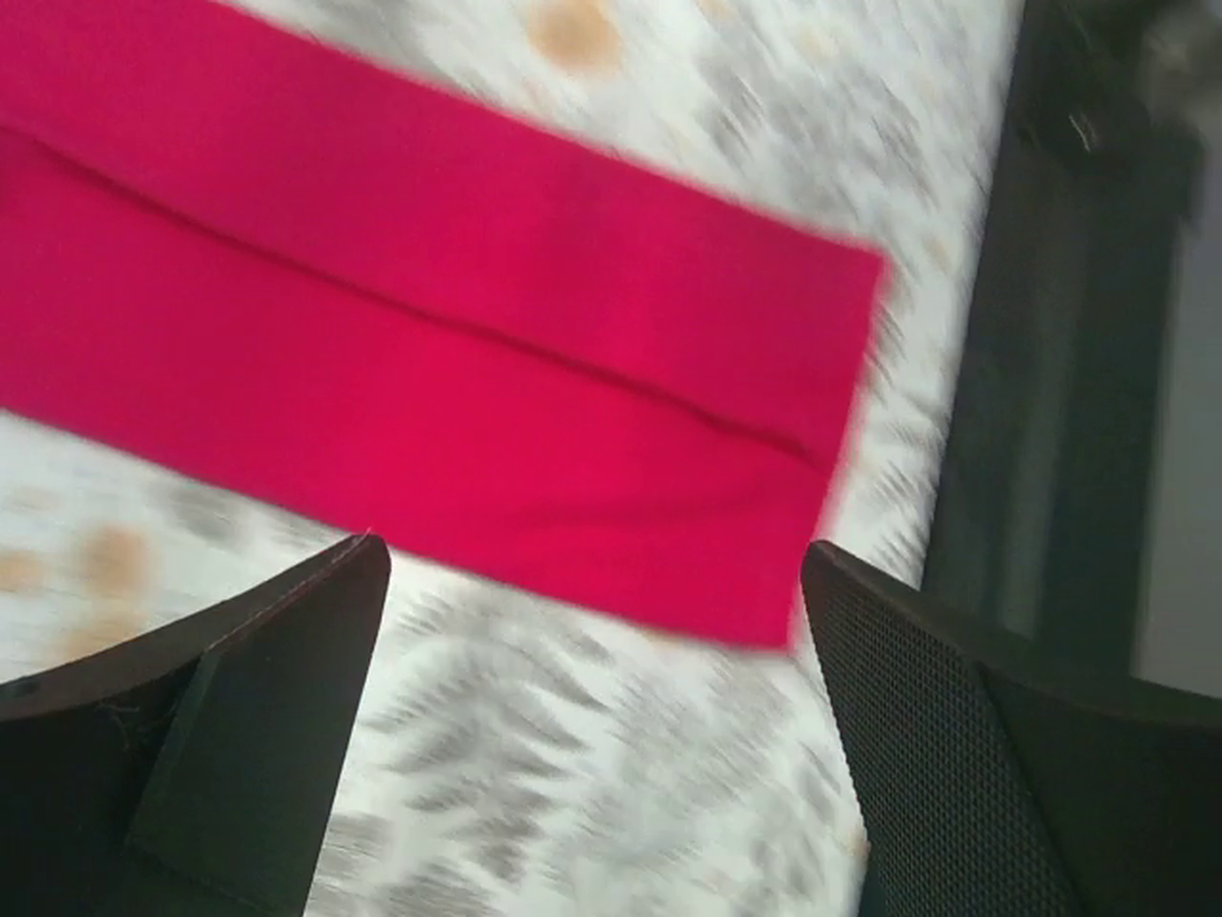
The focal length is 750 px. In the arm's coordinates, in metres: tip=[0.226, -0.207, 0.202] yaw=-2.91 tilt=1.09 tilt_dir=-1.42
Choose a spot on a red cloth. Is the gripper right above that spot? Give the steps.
Red cloth: pixel (302, 277)
Going straight down, the gripper lands at: (527, 590)
Gap right in the image ≈ -0.106 m
Gap up in the image ≈ 0.136 m
Image right, in the arm's axes = (cos(yaw), sin(yaw)) = (cos(-2.91), sin(-2.91)) = (-0.973, -0.230)
Image up, in the arm's axes = (-sin(yaw), cos(yaw)) = (0.230, -0.973)
Move = gap right × image right + gap up × image up = -0.106 × (-0.973, -0.230) + 0.136 × (0.230, -0.973) = (0.134, -0.108) m
Target = tip + move = (0.226, -0.207) + (0.134, -0.108) = (0.360, -0.315) m
Length of the move = √(0.134² + (-0.108)²) = 0.172 m
Lined up (within 0.02 m)? 0.172 ≥ 0.02, so no
